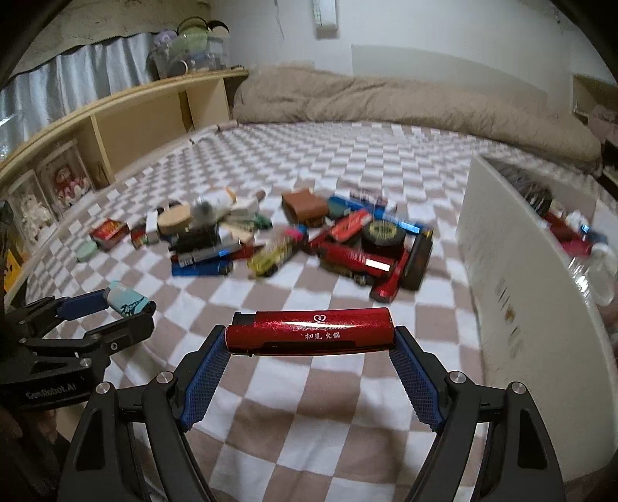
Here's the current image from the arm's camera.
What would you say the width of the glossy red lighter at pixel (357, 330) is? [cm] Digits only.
2.1

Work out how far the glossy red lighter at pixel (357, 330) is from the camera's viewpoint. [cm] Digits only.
10.6

